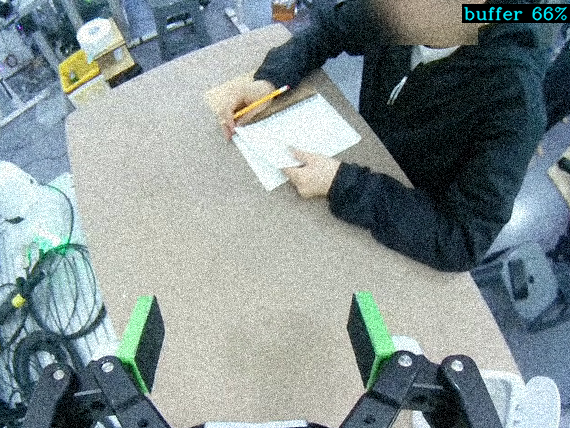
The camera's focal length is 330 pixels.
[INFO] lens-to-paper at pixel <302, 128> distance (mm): 639
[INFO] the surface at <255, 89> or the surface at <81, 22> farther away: surface at <81, 22>
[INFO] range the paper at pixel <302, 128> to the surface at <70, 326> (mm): 670
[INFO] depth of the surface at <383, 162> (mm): 613
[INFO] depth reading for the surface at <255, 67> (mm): 709
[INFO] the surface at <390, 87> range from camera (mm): 575
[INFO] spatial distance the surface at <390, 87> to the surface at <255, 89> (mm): 256
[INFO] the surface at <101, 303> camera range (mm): 635
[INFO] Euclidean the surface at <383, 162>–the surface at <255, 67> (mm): 359
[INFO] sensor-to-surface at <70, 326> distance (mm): 618
